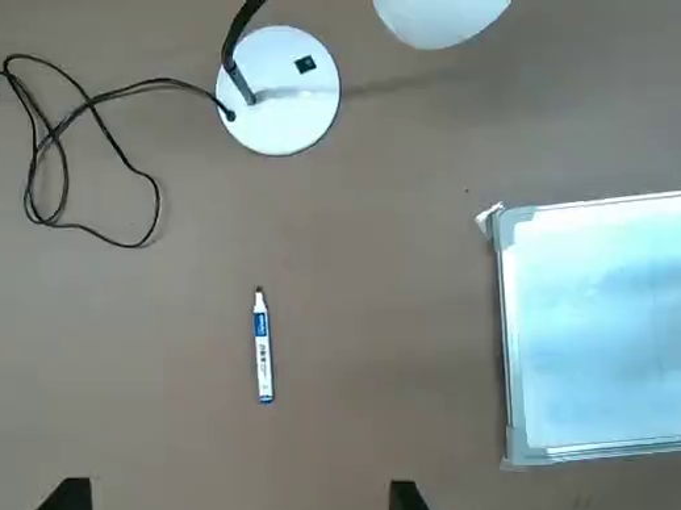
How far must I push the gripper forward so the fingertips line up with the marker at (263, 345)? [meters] about 0.443 meters
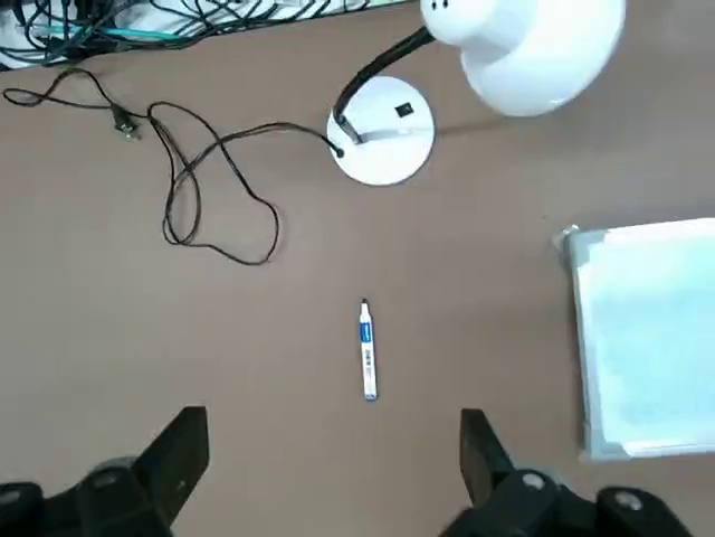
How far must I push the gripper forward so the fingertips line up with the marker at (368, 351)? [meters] about 0.416 meters
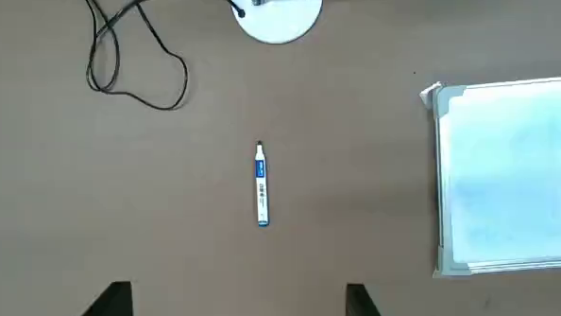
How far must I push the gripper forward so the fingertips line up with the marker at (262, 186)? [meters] about 0.430 meters
